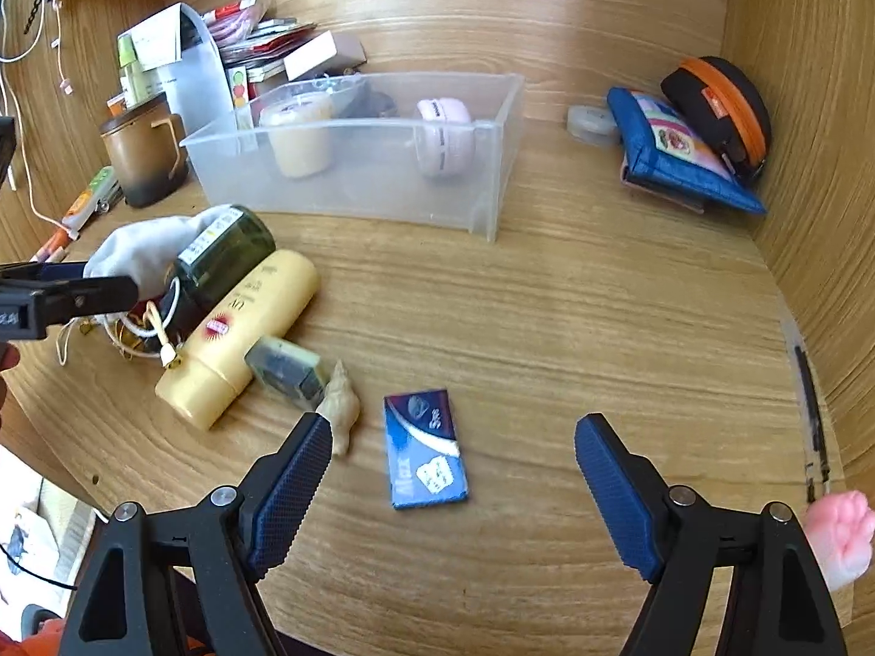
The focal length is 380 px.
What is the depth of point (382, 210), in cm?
24.0
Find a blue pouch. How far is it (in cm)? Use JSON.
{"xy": [669, 158], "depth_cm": 22.7}
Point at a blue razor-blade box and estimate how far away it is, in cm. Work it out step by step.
Location: (426, 472)
Edges: (387, 453), (457, 443)
Span in the image = sqrt((457 - 387)^2 + (453 - 443)^2) = 71 px
Real span ≈ 2.6 cm
Depth = focal length * real span / span in the image = 380 * 2.6 / 71 = 13.9 cm
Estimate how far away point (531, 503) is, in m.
0.126
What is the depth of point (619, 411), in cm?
15.1
